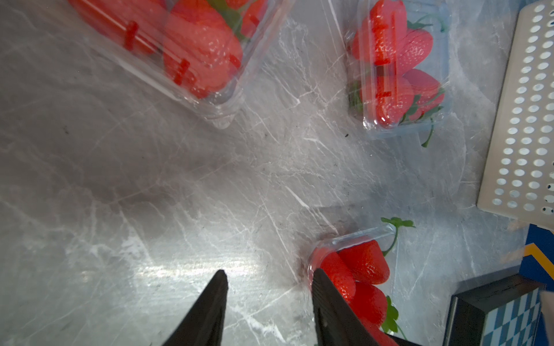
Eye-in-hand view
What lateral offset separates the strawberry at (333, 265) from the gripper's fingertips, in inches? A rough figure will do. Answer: From here, 2 in to the right.
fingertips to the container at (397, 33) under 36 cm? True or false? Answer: True
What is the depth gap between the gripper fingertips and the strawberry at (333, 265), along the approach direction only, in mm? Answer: 53 mm in the pointing direction.
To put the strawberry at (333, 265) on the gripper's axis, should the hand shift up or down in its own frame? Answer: Go down.
